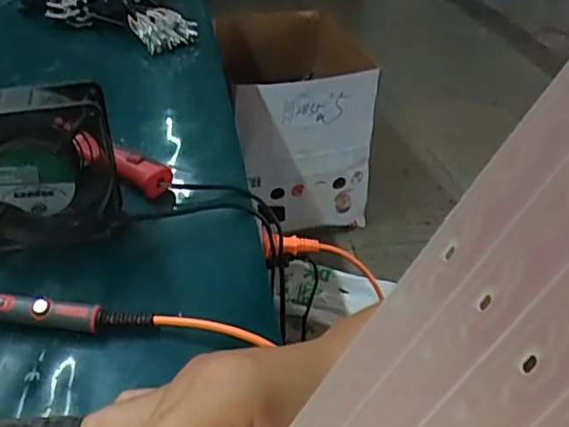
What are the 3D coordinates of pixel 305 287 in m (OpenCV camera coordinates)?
(0.039, 0.138, 1.112)

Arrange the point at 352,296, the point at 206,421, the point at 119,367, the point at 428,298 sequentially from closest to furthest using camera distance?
1. the point at 428,298
2. the point at 206,421
3. the point at 119,367
4. the point at 352,296

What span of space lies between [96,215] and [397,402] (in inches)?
14.47

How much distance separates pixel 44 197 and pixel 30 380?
0.470 ft

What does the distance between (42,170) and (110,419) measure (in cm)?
25.0

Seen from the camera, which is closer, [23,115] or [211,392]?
[211,392]

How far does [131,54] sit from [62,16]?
6.20 inches

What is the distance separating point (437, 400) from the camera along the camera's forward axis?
0.134 m

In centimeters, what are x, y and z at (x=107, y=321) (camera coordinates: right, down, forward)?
(-11.8, 7.2, 39.1)

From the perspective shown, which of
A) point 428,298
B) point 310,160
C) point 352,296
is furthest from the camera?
point 310,160

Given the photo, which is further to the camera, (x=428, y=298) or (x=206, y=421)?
(x=206, y=421)

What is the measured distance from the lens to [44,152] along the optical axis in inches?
16.50

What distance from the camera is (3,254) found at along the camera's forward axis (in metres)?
0.462

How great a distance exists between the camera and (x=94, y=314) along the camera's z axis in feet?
1.265

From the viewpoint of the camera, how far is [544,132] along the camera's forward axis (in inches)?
5.14

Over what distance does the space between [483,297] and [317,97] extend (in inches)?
50.39

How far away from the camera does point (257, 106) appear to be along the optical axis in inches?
53.00

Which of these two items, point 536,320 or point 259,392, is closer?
point 536,320

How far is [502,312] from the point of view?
125mm

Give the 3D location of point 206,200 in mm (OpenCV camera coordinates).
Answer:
(-69, -12, 518)

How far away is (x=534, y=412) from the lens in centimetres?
11.3

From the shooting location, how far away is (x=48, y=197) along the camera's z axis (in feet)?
1.440
